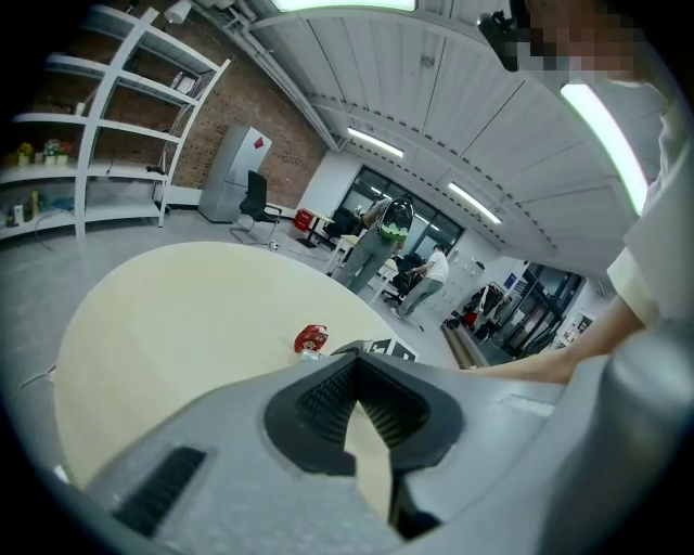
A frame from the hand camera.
Is the spot at pixel (297, 182) nearer the camera than the spot at pixel (476, 188) is?
no

What's the distance from my viewpoint to the spot at pixel (233, 250)? (in meters) Use a full sentence.
Along the camera's viewing axis, the spot at pixel (233, 250) is 0.56 m out.

Need the closer of the spot at pixel (240, 305) and the spot at pixel (463, 204) to the camera. Use a full sentence.
In the comparison between the spot at pixel (240, 305) and the spot at pixel (463, 204), the closer to the camera is the spot at pixel (240, 305).

Any idea how far the spot at pixel (297, 182) is from the spot at pixel (256, 324)? (in meters) Use a full sentence.
The estimated distance from the spot at pixel (256, 324) to the spot at pixel (297, 182) is 4.73 m.

Hey, which is nearer the camera, the spot at pixel (256, 324) or the spot at pixel (407, 326)? Use a full sentence.
Of the spot at pixel (407, 326) and the spot at pixel (256, 324), the one nearer the lens is the spot at pixel (256, 324).

Please estimate how far the spot at pixel (233, 250) lies from the spot at pixel (407, 326). (in meters) Use a full sentence.
The Euclidean distance from the spot at pixel (233, 250) to the spot at pixel (407, 326) measures 2.82 m.

